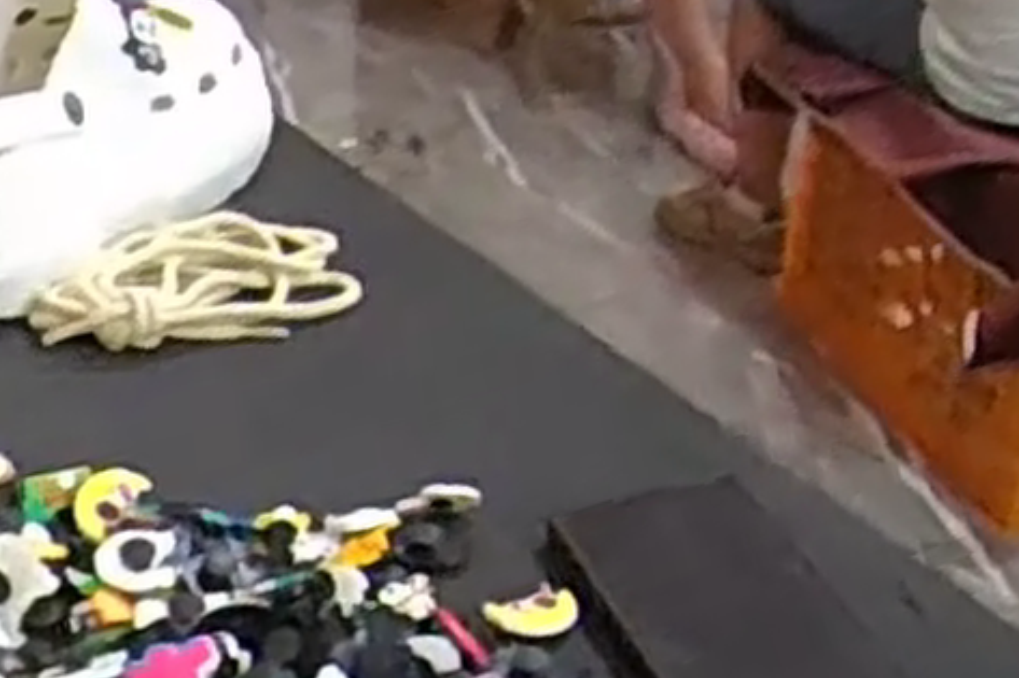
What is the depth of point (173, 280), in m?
0.732
